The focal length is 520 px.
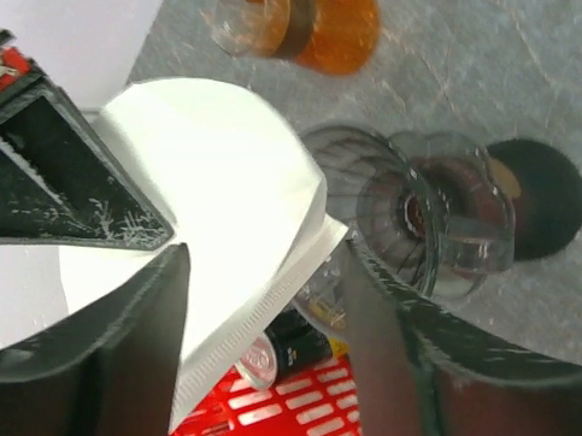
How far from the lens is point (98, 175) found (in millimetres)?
186

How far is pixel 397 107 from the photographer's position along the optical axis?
1.512 feet

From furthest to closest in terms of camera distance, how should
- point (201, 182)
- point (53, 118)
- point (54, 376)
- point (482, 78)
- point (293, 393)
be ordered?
1. point (293, 393)
2. point (482, 78)
3. point (201, 182)
4. point (53, 118)
5. point (54, 376)

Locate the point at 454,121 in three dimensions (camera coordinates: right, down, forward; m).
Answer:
(0.132, -0.079, 0.422)

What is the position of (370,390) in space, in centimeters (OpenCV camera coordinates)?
(1.7, 3.6, 11.2)

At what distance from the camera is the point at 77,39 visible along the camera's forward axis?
0.781 m

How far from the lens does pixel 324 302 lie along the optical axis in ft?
0.894

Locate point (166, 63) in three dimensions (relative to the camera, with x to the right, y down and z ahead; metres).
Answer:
(-0.180, -0.224, 0.735)

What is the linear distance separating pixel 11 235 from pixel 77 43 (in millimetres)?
710

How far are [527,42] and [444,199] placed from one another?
204 millimetres

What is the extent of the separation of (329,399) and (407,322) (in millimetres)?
407

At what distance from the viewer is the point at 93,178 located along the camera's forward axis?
0.611ft

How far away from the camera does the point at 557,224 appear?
36.2 cm

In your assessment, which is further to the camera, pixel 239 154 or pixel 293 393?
pixel 293 393

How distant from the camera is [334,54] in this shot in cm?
45.7

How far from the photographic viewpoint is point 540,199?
1.189 ft

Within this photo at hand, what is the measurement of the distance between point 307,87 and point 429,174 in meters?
0.312

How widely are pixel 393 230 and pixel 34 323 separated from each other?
1.970 ft

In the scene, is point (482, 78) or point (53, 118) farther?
point (482, 78)

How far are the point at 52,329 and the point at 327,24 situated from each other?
0.394 m

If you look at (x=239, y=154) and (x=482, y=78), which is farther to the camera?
(x=482, y=78)

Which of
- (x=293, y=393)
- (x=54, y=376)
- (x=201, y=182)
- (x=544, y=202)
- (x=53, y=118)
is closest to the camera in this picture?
(x=54, y=376)

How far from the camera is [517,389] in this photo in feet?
0.153
